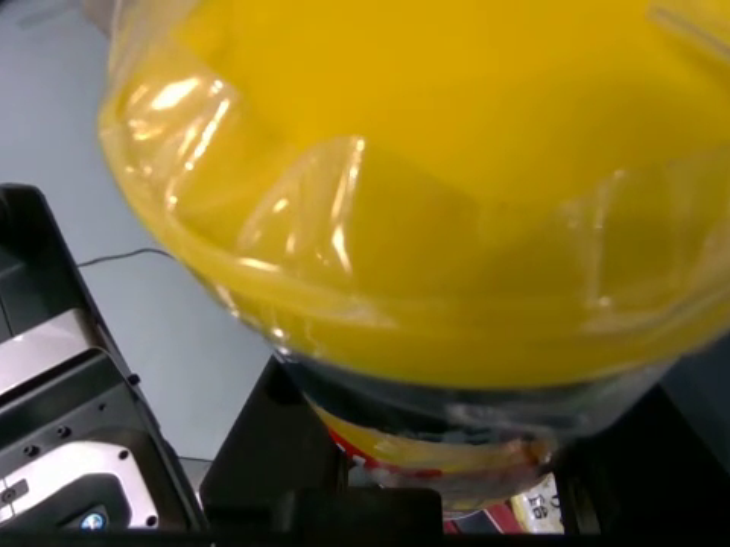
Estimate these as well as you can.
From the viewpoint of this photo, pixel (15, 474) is 15.2 in away.
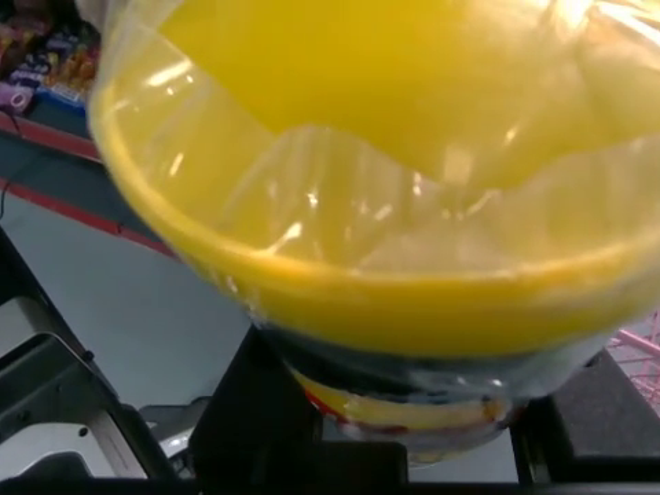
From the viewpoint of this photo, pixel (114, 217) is 52.3 in away.
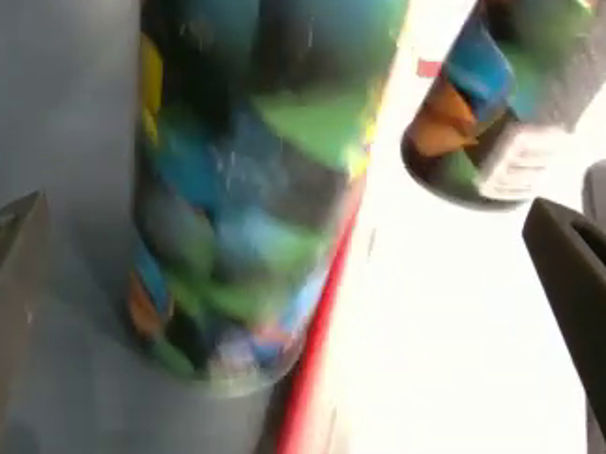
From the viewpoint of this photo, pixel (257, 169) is 5.4 in away.
